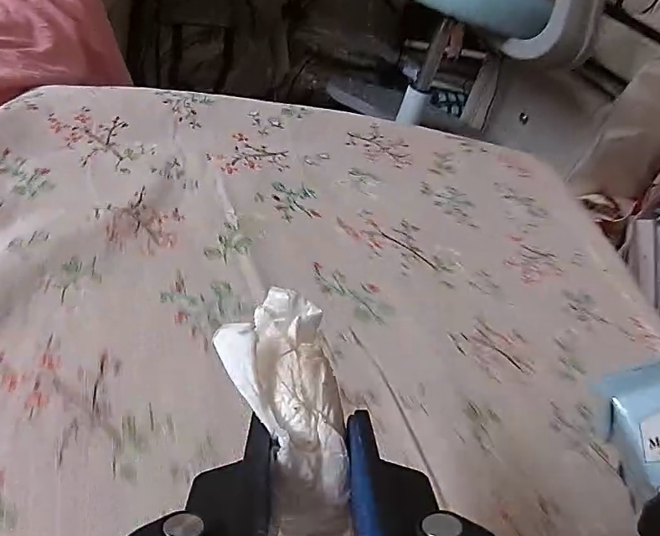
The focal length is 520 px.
distance the spot at pixel <12, 172> and the spot at pixel <239, 117>
[cm] A rough figure will do.
18 centimeters
Given 7 centimeters, is the spot at pixel <0, 506> nearer the camera than that? Return a boolean.
false
So how far is the spot at pixel <240, 432> from the spot at pixel <656, 224>? [cm] A rough figure will do.
92 centimeters
What is the depth value of the spot at pixel <12, 172>? [cm] A rough figure will do.
28 centimeters
How far away from the viewer does the spot at pixel <240, 432> sit? [cm] A rough figure will do.
21 centimeters
From the spot at pixel <482, 359>, how far is the spot at pixel <0, 506>? [cm] A rough figure will do.
25 centimeters
